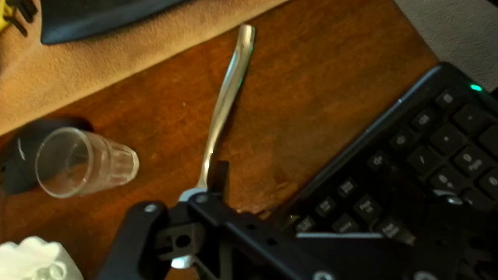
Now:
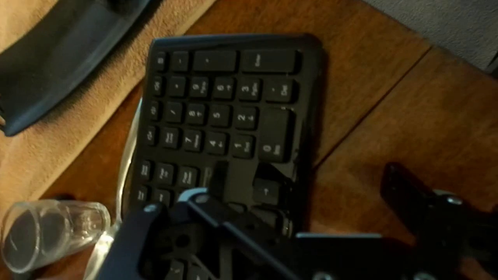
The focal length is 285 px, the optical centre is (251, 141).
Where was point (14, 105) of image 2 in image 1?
[58, 14]
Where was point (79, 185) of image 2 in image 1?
[101, 114]
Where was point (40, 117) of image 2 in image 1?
[84, 36]
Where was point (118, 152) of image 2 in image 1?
[155, 96]
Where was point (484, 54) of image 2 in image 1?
out of view
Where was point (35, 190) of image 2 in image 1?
[47, 104]
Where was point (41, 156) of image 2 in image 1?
[64, 73]
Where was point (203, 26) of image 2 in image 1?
[280, 13]
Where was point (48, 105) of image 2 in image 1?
[96, 27]
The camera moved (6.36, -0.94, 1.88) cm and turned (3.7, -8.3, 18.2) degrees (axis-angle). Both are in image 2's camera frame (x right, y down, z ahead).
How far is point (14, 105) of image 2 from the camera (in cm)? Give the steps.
Same point in image 1: (58, 14)
Lens distortion: small
Without the rotation = (58, 14) rotated by (-3.7, 8.3, -18.2) degrees = (92, 98)
Parallax in x = 92 - 14 = 78 px
Pixels from centre = 92 - 251 = -159 px
Depth = (focal length · move right - pixels from centre · move ahead) / parallax = (285 · 6.36 - (-159) · 1.88) / 78 = (1812.6 - (-298.92)) / 78 = 2111.52 / 78 = 27.1 cm
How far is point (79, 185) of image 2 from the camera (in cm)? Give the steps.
Same point in image 1: (101, 114)
Lens distortion: small
Without the rotation = (101, 114) rotated by (-3.7, 8.3, -18.2) degrees = (152, 172)
Parallax in x = 152 - 79 = 73 px
Pixels from centre = 152 - 251 = -99 px
Depth = (focal length · move right - pixels from centre · move ahead) / parallax = (285 · 6.36 - (-99) · 1.88) / 73 = (1812.6 - (-186.12)) / 73 = 1998.72 / 73 = 27.4 cm
